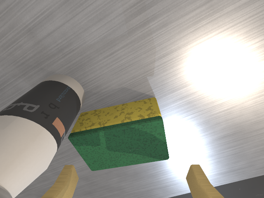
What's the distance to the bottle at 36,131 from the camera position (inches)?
It's about 2.9 in away.
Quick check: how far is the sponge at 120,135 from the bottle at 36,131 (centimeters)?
6.4 cm or so.
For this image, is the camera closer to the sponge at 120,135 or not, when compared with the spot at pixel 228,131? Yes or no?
yes
